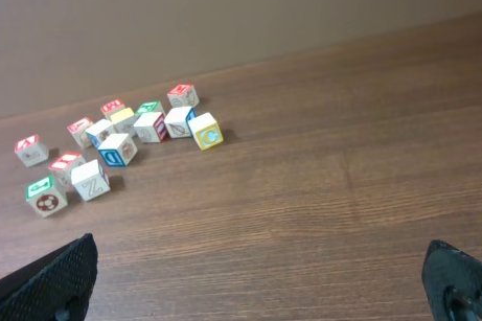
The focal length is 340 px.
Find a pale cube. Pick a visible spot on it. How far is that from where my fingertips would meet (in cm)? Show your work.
Where the fingertips would meet: at (259, 256), depth ≈ 9.5 cm
Pale cube: at (31, 152), depth ≈ 47.2 cm
Ahead = object depth - fingertip depth = 47.2 - 9.5 = 37.7 cm
Right of the fingertips ≈ -32.0 cm
Down from the fingertips ≈ -0.6 cm
Distance = √(ahead² + right² + down²) = √(37.7² + (-32.0)² + (-0.6)²) = 49.5 cm
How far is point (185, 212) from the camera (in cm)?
33.6
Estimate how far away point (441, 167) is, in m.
0.309
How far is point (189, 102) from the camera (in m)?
0.504
